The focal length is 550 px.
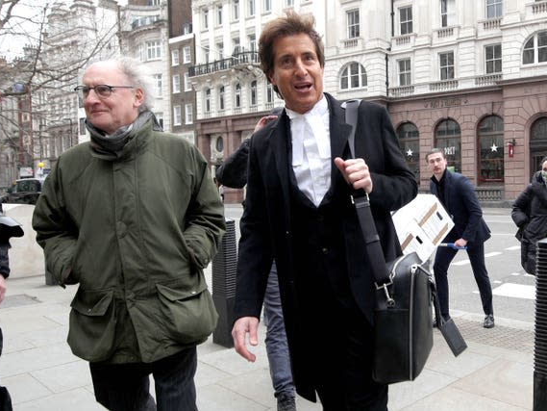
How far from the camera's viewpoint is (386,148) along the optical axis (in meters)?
2.30

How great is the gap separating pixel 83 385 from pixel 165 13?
174 ft

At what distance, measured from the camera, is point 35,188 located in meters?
32.8

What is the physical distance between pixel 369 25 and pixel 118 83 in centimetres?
3500

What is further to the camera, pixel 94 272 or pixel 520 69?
pixel 520 69

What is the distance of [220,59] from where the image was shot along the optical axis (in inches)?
1808

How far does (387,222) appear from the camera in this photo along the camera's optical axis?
2318mm

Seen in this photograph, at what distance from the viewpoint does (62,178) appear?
8.68ft

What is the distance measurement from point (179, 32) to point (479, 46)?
3046 cm

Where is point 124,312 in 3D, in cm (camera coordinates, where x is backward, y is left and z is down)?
(-247, 67, 48)

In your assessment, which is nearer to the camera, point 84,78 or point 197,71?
point 84,78

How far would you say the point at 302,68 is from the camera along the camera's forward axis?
2.25 metres

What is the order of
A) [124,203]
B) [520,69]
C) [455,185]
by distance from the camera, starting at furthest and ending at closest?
[520,69], [455,185], [124,203]

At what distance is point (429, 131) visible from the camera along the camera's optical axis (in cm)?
3293

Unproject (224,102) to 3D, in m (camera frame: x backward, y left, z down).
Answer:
(-46.13, 4.14, -8.69)

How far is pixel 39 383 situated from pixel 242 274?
10.0ft

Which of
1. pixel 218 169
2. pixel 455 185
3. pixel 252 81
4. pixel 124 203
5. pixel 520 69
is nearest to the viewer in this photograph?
pixel 124 203

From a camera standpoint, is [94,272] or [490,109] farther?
[490,109]

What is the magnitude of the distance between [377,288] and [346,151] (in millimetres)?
572

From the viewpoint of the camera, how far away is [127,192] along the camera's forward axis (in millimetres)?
2503

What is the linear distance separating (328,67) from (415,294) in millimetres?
36823

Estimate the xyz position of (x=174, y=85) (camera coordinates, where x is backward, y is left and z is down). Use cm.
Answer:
(-5129, 929, -1128)

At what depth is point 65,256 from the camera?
100 inches
